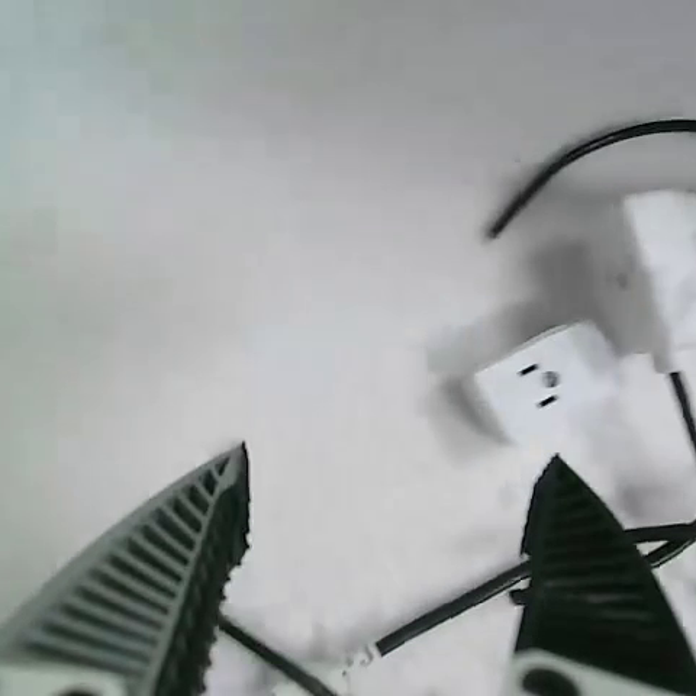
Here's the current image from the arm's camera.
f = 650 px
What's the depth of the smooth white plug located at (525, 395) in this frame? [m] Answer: about 0.251m
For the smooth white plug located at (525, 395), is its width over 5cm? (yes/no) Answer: no
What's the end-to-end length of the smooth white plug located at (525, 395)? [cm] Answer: about 5.7cm
